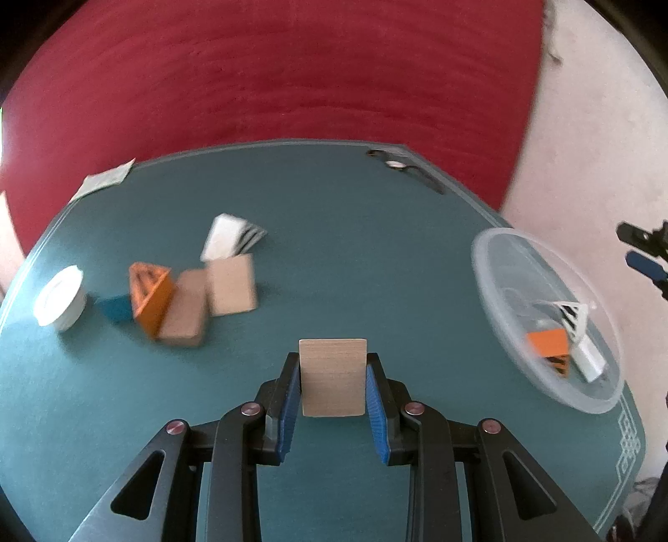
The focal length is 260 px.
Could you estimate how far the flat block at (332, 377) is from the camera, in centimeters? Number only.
10.8

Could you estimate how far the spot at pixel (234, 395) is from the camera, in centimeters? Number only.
13.0

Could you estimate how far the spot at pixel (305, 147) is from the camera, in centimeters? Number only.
43.4

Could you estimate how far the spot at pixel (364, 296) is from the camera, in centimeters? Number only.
19.2

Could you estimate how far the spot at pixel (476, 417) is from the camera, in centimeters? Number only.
13.2

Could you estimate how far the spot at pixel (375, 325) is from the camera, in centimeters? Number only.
17.5

